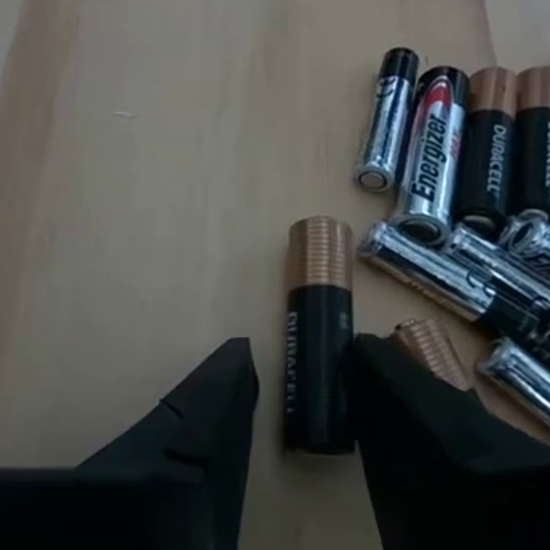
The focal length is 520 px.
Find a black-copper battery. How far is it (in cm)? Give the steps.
Pixel: (483, 181)
Endpoints: (464, 149), (510, 155)
Apparent size = √((510 - 464)² + (155 - 149)²) = 46 px
Physical size ≈ 1.1 cm
Depth = focal length · physical size / apparent size = 520 · 1.1 / 46 = 12.4 cm
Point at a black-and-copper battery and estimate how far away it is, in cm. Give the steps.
Pixel: (320, 256)
Endpoints: (317, 216), (319, 453)
Apparent size = √((319 - 317)² + (453 - 216)²) = 237 px
Physical size ≈ 4.8 cm
Depth = focal length · physical size / apparent size = 520 · 4.8 / 237 = 10.5 cm
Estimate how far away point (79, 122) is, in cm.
11.8
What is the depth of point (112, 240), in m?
0.109
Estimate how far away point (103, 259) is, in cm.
10.7
